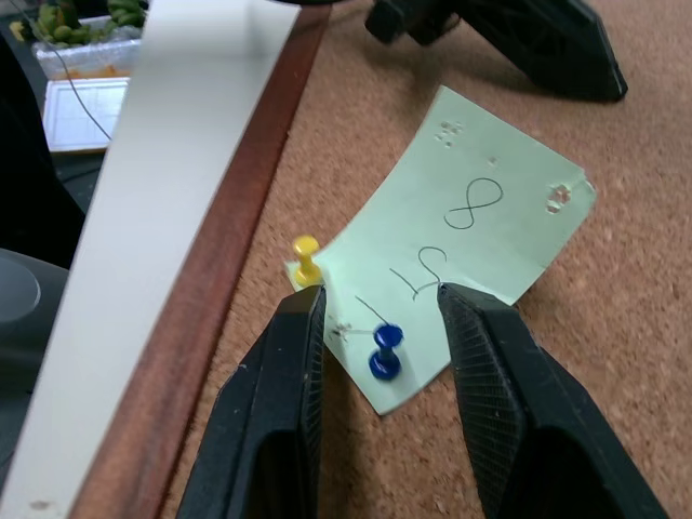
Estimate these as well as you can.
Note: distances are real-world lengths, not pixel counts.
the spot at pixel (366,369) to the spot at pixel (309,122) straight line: 10.7 centimetres
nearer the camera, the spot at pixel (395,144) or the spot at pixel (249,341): The spot at pixel (249,341)
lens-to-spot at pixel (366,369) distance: 10.1 centimetres
